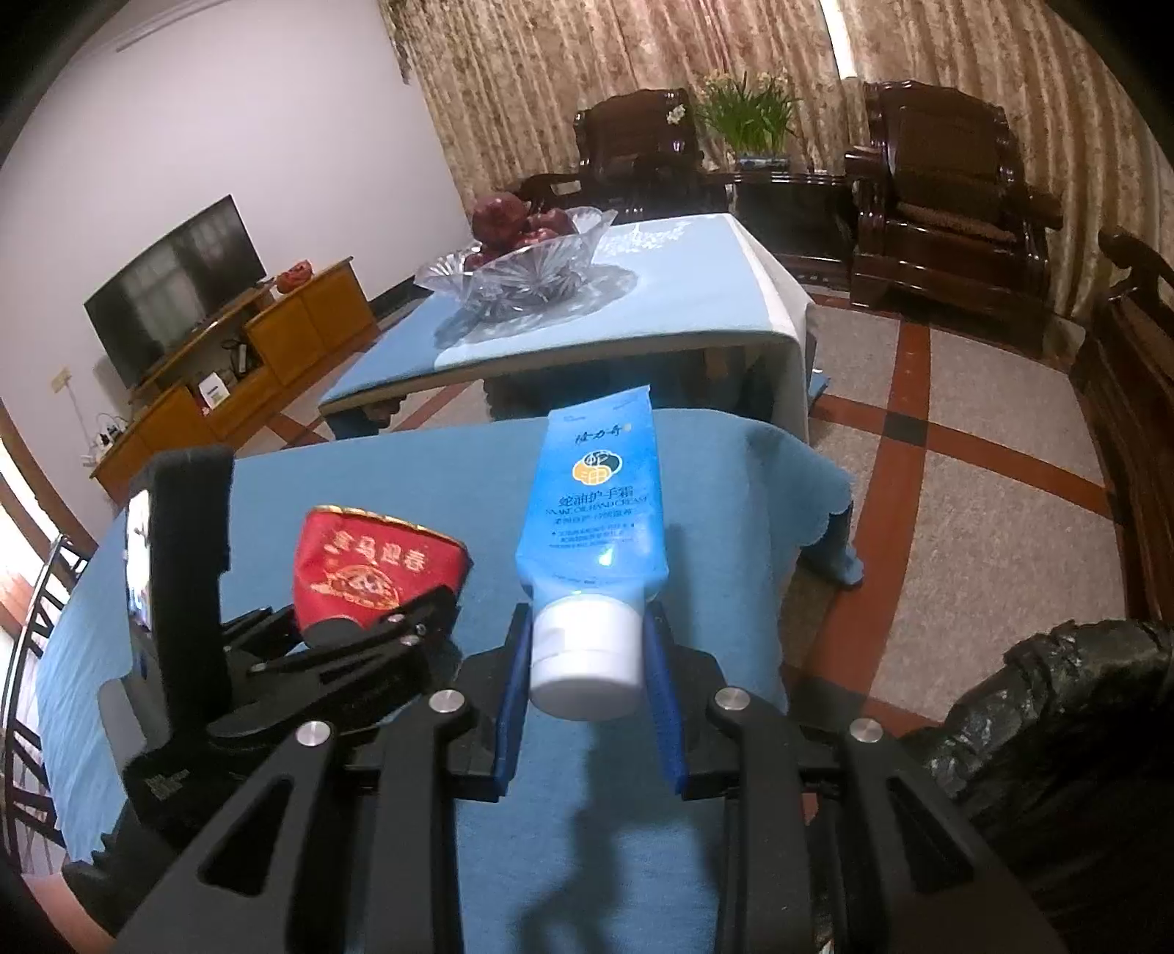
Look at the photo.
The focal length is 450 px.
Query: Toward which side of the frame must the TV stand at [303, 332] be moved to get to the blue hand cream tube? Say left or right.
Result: right
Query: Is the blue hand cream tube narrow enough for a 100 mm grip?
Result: yep
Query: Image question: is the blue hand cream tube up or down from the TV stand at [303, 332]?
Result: down
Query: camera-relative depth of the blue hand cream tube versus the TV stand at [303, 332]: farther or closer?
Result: closer
